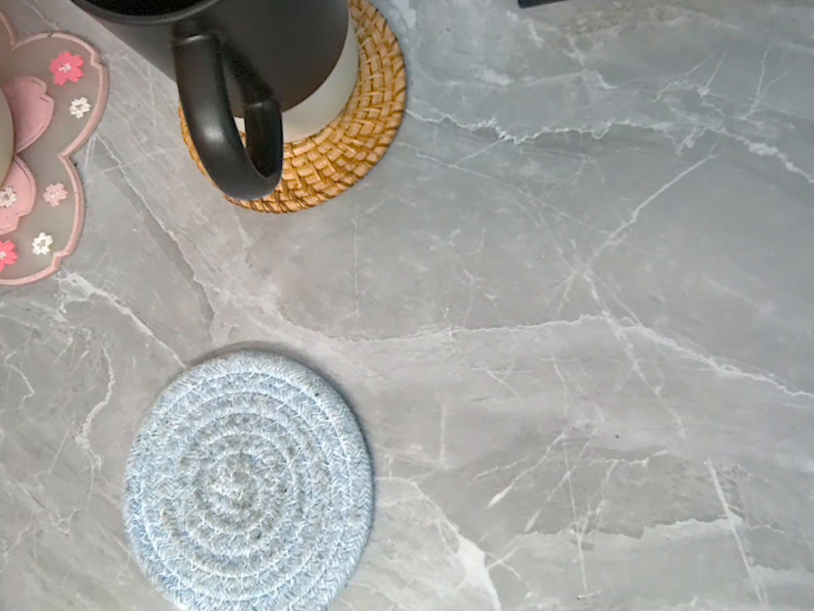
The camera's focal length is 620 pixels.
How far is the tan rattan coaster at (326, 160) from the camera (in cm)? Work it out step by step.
True size ≈ 9.2 cm
Edge pixels: (285, 212), (392, 30)
Apparent size = √((392 - 285)² + (212 - 30)²) = 211 px
Depth = focal length × true size / apparent size = 620 × 9.2 / 211 = 27.0 cm
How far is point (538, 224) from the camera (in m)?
0.264
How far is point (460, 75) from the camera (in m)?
0.280
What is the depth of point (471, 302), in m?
0.262
